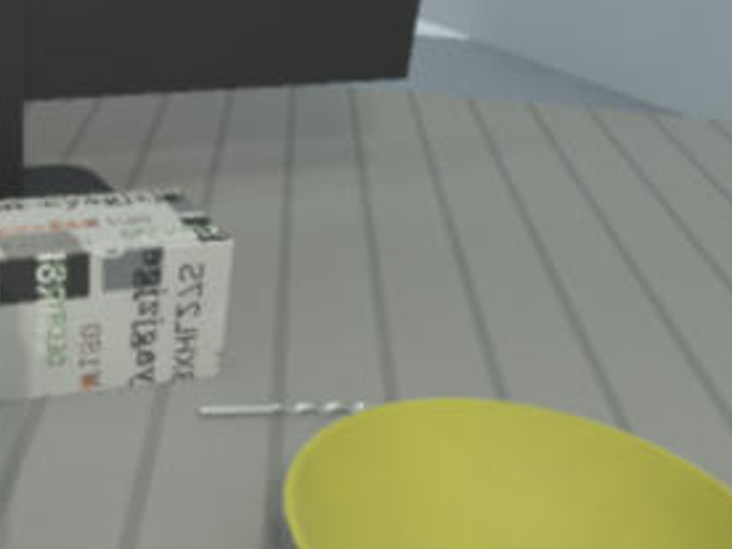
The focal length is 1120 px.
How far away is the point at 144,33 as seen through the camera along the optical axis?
2.222 feet

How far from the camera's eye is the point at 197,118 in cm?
94.8

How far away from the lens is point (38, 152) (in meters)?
0.82

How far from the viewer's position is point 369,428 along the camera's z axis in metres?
0.43

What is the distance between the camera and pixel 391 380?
0.57 meters

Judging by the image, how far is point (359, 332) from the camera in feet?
2.01

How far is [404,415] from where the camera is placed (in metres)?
0.44
